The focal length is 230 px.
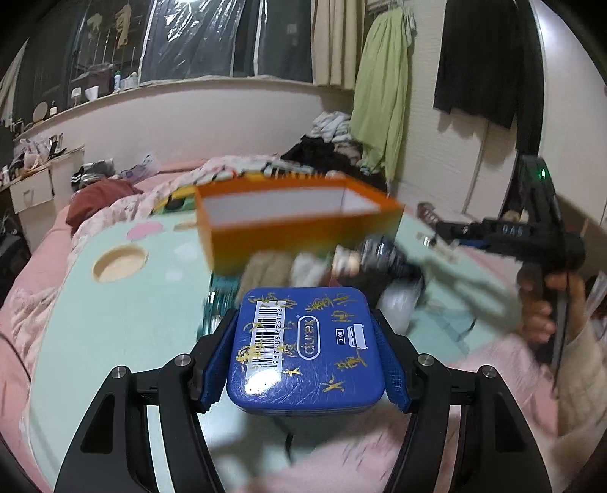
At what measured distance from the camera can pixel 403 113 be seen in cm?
98.7

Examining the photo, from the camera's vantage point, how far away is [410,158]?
1106 millimetres

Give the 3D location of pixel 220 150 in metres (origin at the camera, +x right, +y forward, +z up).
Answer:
(-0.512, 1.305, 0.649)

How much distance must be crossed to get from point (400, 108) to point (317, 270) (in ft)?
3.935

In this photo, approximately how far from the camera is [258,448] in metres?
0.099

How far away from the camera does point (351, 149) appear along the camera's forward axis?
1352 mm

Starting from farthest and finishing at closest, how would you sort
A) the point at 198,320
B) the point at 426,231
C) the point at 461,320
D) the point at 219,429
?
1. the point at 426,231
2. the point at 461,320
3. the point at 198,320
4. the point at 219,429

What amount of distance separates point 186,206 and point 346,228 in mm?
267

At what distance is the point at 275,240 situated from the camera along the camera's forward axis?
204mm

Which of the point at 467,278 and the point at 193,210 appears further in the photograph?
the point at 193,210

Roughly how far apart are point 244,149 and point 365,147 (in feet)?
2.478

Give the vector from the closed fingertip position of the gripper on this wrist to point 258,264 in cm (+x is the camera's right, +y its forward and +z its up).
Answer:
(-3.4, 5.2, 2.6)

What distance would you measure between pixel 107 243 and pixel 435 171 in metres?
1.263

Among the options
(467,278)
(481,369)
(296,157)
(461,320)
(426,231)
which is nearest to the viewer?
(481,369)

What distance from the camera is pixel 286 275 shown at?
0.606 feet

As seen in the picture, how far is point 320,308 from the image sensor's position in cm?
10.5

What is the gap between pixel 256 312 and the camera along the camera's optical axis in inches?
4.01

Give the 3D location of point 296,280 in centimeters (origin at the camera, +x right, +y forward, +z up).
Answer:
(-0.4, 18.8, -2.1)

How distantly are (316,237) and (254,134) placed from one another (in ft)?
4.481

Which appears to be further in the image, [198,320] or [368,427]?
[198,320]

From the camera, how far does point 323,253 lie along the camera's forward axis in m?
0.241

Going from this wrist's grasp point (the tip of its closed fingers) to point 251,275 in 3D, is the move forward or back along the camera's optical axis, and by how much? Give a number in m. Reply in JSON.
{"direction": "forward", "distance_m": 0.047}

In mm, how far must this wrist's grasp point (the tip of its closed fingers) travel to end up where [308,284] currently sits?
57

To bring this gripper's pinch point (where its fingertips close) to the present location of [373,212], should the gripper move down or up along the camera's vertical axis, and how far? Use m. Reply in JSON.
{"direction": "up", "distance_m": 0.080}

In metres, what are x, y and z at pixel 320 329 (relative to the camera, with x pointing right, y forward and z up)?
(0.008, 0.095, -0.032)

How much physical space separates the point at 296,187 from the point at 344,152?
3.858 ft

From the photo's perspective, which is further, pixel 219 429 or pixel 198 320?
pixel 198 320
